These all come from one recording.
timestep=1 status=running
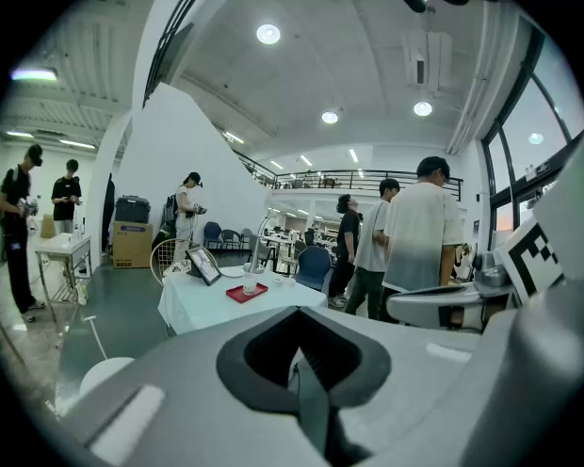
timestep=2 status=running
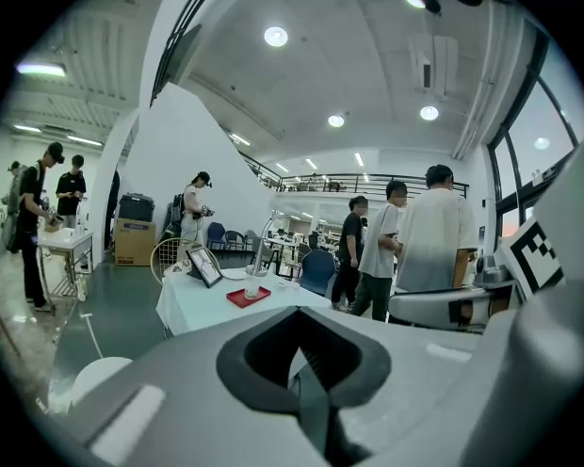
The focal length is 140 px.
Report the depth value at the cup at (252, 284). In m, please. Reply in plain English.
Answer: Looks like 0.57 m.
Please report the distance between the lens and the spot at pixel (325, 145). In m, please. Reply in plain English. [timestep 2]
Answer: Maybe 4.60 m.
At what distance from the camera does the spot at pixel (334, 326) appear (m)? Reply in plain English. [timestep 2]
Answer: Roughly 0.07 m from the viewpoint.
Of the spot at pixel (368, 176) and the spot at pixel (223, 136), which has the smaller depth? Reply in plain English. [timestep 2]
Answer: The spot at pixel (223, 136) sits closer.
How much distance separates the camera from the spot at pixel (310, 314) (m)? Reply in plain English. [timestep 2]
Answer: It's 0.09 m away.
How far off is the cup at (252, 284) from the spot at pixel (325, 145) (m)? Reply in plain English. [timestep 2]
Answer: The distance is about 5.45 m.
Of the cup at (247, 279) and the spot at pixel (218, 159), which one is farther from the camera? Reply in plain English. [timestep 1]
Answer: The spot at pixel (218, 159) is farther.
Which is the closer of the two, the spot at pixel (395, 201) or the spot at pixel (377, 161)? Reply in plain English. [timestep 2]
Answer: The spot at pixel (395, 201) is nearer the lens.
